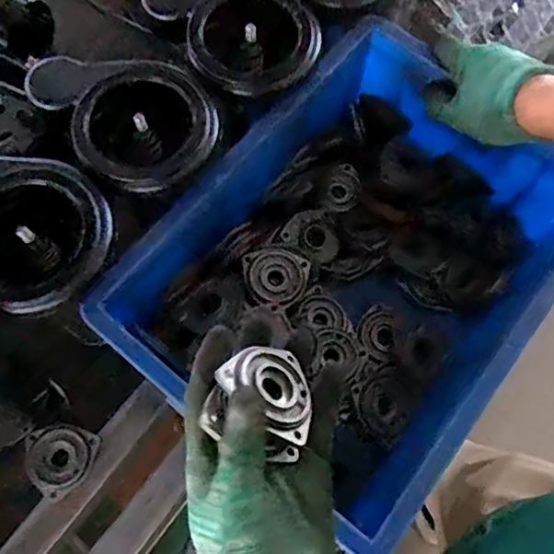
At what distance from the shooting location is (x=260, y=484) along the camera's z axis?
0.299 metres

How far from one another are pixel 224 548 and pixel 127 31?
571 millimetres

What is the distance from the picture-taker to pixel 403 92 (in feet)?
1.816

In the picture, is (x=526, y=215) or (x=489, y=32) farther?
(x=489, y=32)

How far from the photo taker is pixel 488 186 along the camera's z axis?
1.837 feet

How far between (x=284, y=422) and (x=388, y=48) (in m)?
0.383

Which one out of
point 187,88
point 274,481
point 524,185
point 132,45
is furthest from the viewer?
point 132,45

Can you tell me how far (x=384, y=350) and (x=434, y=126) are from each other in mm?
232

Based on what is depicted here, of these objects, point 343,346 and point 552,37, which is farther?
point 552,37

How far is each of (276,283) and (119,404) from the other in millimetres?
207

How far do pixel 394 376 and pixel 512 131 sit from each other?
250mm

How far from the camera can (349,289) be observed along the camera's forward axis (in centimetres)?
57.2

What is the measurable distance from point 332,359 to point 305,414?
0.187 m

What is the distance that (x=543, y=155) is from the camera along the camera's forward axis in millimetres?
506

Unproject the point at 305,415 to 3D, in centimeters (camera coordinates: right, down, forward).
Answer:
(1.8, 8.8, 34.9)

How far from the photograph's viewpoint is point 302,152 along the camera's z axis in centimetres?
56.7

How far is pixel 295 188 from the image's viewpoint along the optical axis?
0.577 metres

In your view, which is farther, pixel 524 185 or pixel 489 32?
pixel 489 32

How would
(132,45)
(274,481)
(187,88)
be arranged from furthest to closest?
(132,45) → (187,88) → (274,481)

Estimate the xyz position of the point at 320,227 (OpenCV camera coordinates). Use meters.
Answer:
(0.046, -0.052, 0.576)

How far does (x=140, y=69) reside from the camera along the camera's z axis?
1.492 ft

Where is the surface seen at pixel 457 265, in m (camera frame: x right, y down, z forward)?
(0.188, -0.012, 0.573)
